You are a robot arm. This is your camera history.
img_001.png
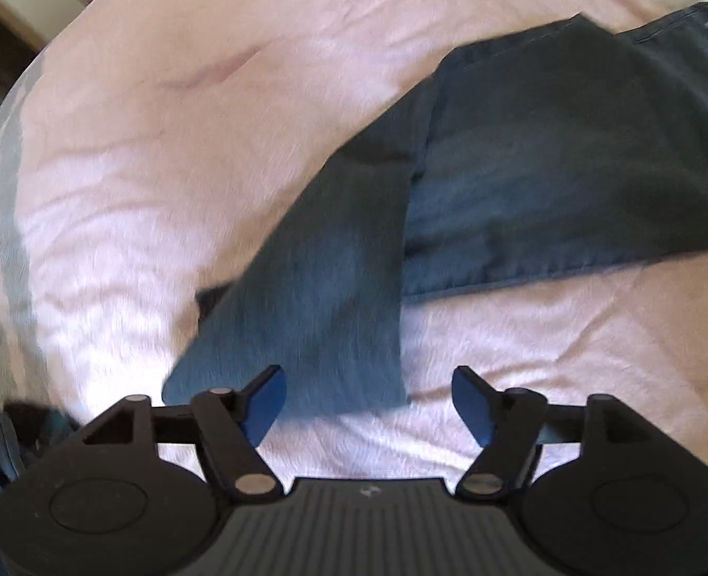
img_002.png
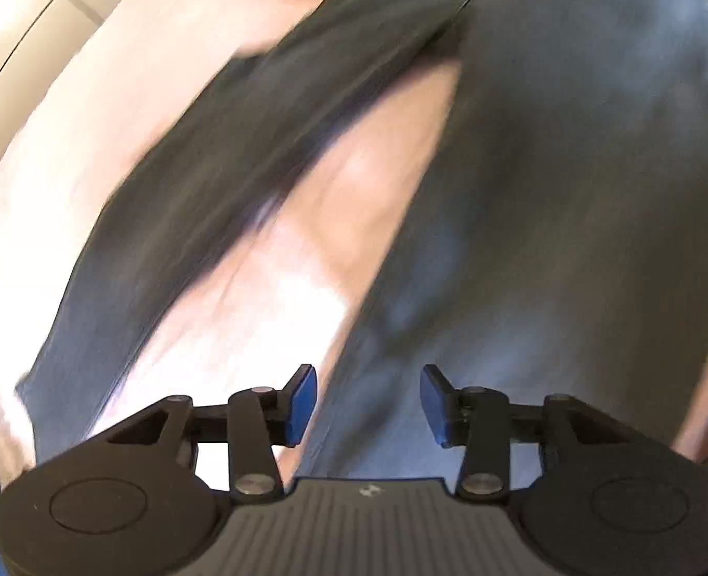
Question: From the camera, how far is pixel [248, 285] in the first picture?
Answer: 26.5 centimetres

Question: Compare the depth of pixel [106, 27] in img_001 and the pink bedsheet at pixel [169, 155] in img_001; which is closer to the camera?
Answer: the pink bedsheet at pixel [169, 155] in img_001

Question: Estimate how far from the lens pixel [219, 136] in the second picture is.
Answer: 30.4 centimetres

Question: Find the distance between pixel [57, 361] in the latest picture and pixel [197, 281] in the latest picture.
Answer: 25.7 centimetres

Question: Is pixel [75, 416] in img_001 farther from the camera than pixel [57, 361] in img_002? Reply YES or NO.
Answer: NO

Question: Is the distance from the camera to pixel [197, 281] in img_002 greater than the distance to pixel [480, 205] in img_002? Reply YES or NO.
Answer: YES

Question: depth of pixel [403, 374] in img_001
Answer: 23.1 centimetres

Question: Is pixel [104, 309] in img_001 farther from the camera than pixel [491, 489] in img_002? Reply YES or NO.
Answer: YES

